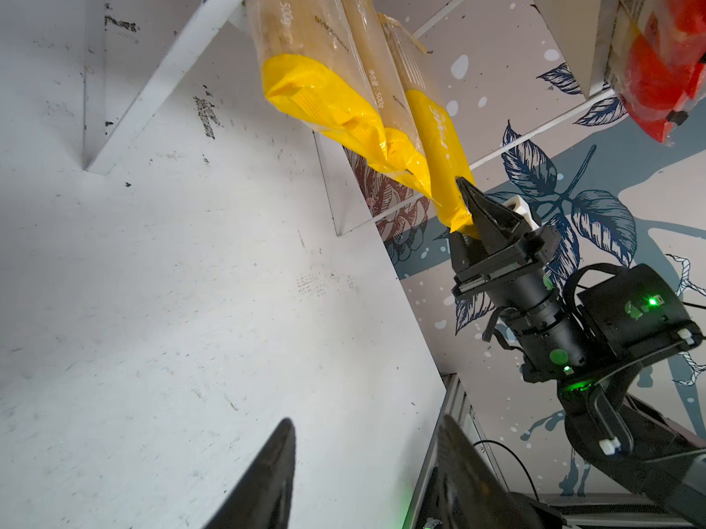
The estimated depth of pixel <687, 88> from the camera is 16.3 cm.
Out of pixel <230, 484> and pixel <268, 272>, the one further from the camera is pixel <268, 272>.
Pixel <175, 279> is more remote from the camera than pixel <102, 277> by 3.7 cm.
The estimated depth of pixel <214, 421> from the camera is 23.0 cm.
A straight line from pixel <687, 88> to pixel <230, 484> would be 37.8 cm long.
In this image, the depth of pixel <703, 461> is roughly 21.6 cm.
